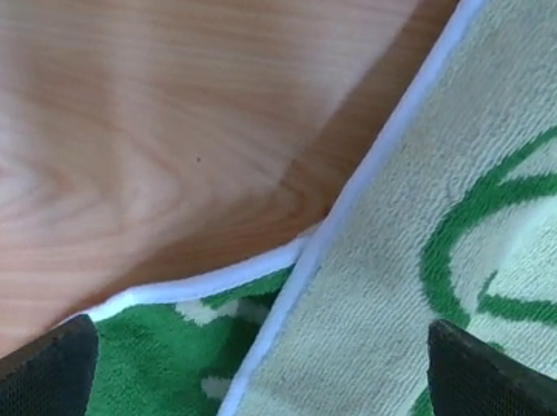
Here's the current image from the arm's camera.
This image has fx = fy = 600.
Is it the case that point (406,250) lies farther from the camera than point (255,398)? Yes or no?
no
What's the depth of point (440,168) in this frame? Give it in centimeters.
Depth: 14.9 centimetres.
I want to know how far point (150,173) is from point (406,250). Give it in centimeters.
~7.2 centimetres
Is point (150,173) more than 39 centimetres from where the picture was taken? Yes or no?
no
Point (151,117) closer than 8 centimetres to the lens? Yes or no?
no
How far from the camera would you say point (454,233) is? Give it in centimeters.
The camera is 15.5 centimetres from point (454,233).
